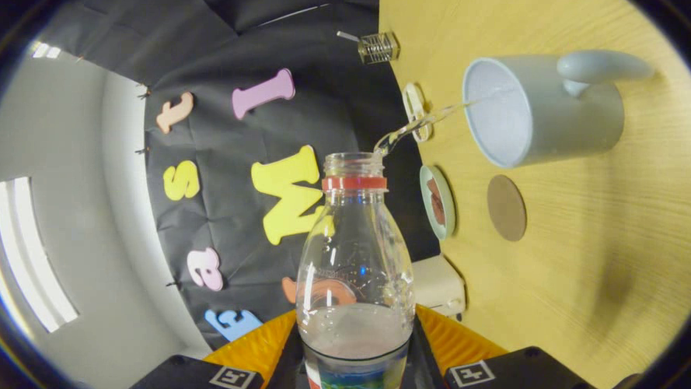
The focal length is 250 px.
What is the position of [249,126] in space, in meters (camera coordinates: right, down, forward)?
(-0.371, -0.305, 0.910)

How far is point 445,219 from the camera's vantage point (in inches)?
22.02

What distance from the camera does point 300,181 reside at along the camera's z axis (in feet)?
2.906

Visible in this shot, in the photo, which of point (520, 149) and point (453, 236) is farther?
point (453, 236)

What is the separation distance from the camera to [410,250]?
0.816 m

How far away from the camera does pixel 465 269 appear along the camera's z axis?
600mm

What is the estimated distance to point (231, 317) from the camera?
1029 millimetres

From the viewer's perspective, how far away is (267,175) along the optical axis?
0.913m

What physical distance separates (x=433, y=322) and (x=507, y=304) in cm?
38.4

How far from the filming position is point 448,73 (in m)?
0.368

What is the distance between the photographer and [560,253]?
193mm

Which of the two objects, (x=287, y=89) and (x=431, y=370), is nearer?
(x=431, y=370)

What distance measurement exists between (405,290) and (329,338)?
4.1 cm

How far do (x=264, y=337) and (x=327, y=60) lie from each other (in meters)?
0.968

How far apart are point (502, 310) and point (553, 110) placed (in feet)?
1.527

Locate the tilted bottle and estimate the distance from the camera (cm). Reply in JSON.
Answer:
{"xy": [357, 282], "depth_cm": 9.6}

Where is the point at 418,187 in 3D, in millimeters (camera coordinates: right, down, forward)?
(234, -26, 794)

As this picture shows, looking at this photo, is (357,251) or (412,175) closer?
(357,251)
